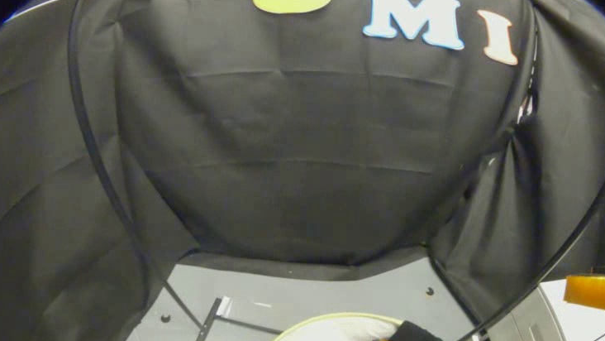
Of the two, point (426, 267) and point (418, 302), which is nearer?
point (418, 302)

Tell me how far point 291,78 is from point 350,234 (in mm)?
770

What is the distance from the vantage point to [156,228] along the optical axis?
97.9cm

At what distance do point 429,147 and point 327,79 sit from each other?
47.8 centimetres

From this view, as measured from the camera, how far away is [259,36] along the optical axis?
2.498 feet

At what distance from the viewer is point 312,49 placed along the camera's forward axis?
791mm

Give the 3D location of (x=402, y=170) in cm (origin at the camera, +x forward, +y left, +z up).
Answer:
(97.9, -38.6, 1.3)

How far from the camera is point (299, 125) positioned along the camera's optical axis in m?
0.90

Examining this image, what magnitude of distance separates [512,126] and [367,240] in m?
0.93

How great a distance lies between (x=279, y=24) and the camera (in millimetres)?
752

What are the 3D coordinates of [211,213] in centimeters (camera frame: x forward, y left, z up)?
(102.7, 37.4, -19.2)

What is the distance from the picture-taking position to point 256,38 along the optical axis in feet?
2.51

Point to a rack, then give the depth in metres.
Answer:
(207, 324), 0.764 metres

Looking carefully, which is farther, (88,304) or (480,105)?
(480,105)

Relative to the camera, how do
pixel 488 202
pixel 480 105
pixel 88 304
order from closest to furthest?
pixel 88 304 < pixel 480 105 < pixel 488 202

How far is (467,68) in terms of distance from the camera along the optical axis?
2.606 ft

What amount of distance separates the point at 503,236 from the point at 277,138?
1.11m

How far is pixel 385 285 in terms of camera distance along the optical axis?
103.8 cm
